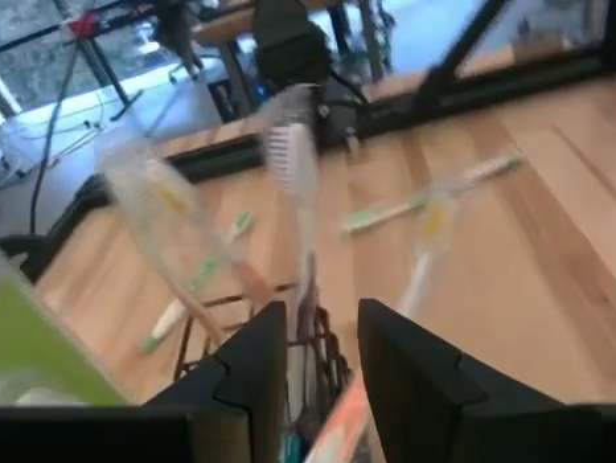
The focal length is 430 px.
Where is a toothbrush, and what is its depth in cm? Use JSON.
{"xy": [365, 218], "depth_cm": 41.9}
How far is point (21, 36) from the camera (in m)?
4.324
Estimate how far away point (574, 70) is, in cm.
47.9
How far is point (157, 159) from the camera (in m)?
0.187
